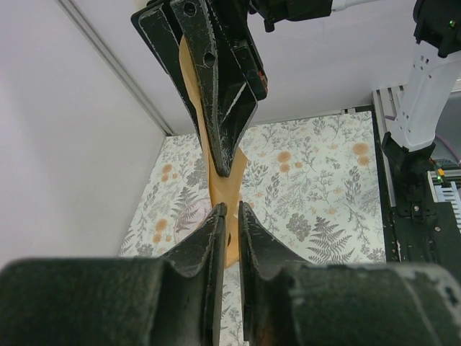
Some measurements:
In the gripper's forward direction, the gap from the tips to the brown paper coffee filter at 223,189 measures 4 centimetres.
